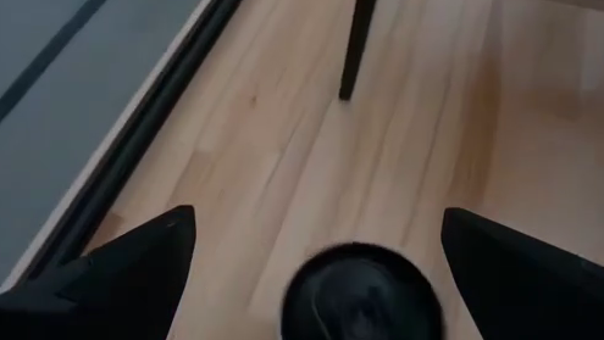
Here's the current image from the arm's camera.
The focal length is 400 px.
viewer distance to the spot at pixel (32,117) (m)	1.320
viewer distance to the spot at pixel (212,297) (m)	0.278
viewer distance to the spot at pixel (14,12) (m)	1.540
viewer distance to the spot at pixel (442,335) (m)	0.132
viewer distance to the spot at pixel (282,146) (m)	0.334
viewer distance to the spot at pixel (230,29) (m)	0.394
